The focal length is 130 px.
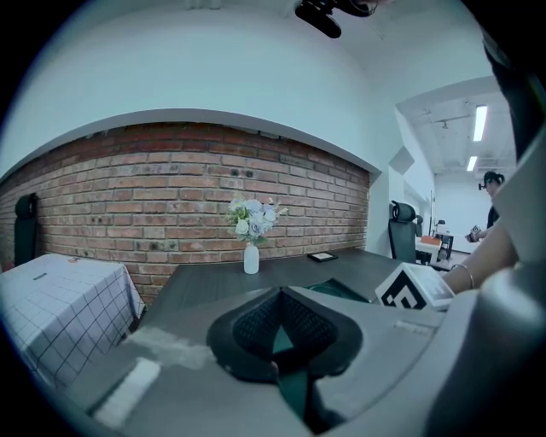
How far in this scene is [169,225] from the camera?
0.480 metres

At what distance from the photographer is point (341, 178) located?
84.8 cm

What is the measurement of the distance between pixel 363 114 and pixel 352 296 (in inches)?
48.17

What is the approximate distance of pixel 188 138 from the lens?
47.6 centimetres

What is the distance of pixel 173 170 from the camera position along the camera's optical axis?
18.44 inches

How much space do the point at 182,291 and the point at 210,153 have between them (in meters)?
0.576

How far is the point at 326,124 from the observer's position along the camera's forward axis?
0.593 metres

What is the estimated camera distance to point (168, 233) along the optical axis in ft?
1.574

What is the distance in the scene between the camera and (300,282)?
0.452m

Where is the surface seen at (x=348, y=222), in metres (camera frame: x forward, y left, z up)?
(0.907, -0.558, -0.021)

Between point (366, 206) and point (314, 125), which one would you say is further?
point (366, 206)

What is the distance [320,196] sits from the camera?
2.565 ft

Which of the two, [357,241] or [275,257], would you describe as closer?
[275,257]

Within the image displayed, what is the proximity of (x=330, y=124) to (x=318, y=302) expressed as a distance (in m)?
0.852

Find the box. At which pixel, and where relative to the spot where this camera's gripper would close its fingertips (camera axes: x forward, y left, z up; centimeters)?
(338, 289), offset (18.4, -15.7, -13.1)

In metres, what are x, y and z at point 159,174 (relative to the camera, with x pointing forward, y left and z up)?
(0.443, 0.522, 0.203)

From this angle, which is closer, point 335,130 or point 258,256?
point 258,256

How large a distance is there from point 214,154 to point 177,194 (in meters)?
0.246
